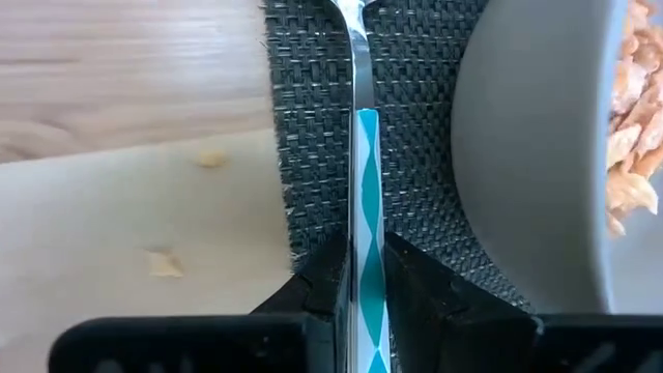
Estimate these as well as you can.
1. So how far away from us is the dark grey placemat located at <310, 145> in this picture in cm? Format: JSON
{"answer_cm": 10.6}
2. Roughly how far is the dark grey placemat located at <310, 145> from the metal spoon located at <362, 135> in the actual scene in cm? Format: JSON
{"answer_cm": 1.6}
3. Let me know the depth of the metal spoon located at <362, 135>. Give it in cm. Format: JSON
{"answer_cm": 10.4}
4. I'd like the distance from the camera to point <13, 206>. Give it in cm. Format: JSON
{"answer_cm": 8.0}
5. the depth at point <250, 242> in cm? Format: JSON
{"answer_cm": 10.2}
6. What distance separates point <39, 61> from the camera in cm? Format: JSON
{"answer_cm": 7.8}
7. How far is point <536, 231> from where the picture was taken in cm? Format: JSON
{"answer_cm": 9.1}
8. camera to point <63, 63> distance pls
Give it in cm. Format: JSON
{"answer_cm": 8.0}
